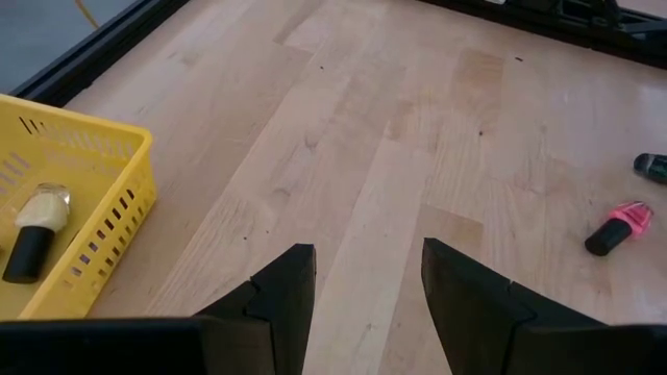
Tell me the distance from the camera to the pale bottle at (38, 225).

approx. 20.1 cm

Checking: how far is the pale bottle at (38, 225) from the spot at pixel (644, 274)?

approx. 40.5 cm

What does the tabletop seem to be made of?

Light wood

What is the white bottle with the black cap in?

The yellow basket

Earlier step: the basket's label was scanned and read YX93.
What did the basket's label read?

YX93

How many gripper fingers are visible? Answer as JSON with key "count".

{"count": 2}

